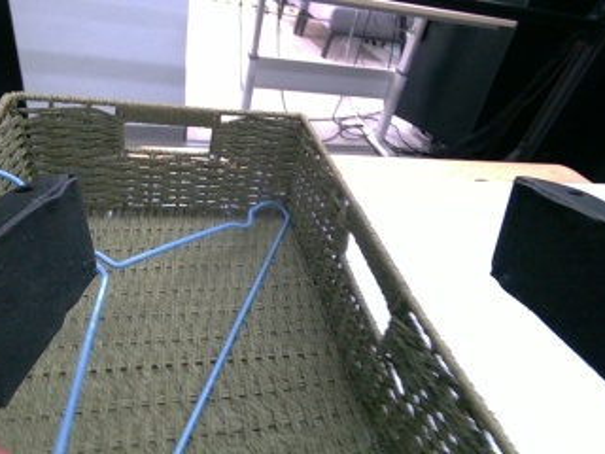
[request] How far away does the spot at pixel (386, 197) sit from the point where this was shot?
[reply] About 0.542 metres.
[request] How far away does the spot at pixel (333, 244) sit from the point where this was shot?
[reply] About 0.330 metres.
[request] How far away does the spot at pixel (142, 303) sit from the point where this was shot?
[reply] About 0.319 metres.
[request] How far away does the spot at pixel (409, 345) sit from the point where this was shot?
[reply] About 0.223 metres.
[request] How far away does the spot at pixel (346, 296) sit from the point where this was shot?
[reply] About 0.306 metres.
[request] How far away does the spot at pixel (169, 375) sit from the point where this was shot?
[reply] About 0.277 metres.
